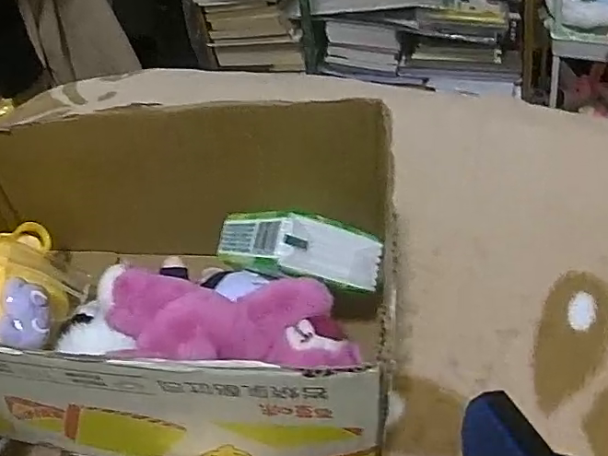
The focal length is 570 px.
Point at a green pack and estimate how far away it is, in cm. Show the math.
Location: (301, 248)
Endpoints: (296, 275), (309, 214)
Size in the image = sqrt((309 - 296)**2 + (275 - 214)**2) = 62 px
Real size ~ 2.7 cm
Distance from the camera = focal length * real size / size in the image = 570 * 2.7 / 62 = 24.8 cm
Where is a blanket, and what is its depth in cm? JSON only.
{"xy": [596, 266], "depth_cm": 28.8}
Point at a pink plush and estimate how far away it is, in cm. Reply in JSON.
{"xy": [218, 317], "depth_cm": 20.5}
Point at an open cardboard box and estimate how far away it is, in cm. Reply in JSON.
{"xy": [135, 414], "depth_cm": 21.1}
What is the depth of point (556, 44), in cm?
75.5
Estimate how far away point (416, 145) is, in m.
0.413
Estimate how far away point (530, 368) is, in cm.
25.6
